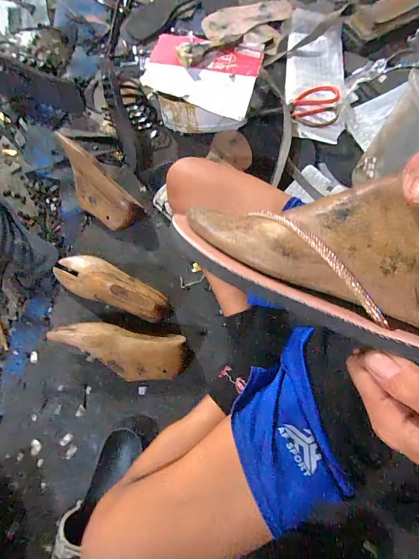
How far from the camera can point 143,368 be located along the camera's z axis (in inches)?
19.50

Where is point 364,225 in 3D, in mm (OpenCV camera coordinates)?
(102, -35, 188)

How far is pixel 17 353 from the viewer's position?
21.08 inches

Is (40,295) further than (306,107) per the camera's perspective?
No

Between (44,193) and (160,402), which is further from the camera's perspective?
(44,193)

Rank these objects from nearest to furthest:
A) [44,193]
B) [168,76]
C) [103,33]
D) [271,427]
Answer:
[271,427]
[168,76]
[44,193]
[103,33]

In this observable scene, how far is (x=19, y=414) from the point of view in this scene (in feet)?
1.664

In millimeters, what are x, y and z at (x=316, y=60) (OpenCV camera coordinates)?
(257, -525, 689)

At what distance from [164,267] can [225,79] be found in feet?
1.282

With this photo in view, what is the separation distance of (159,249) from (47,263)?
0.727 ft

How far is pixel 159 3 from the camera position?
0.750 meters

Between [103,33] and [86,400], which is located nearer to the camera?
[86,400]

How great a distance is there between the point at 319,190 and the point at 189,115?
310 millimetres

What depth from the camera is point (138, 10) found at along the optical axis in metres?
0.726

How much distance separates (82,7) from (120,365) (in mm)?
864

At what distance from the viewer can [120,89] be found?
2.061 feet

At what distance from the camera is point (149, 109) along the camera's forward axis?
0.638m

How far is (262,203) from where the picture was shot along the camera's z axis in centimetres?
46.6

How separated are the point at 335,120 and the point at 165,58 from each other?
378mm

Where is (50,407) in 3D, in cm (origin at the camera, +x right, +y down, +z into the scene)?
(-28.0, 22.7, 50.8)

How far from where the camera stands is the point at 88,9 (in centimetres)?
71.0

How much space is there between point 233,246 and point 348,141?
2.018 ft

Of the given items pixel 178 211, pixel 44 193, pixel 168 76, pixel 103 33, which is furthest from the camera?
pixel 103 33
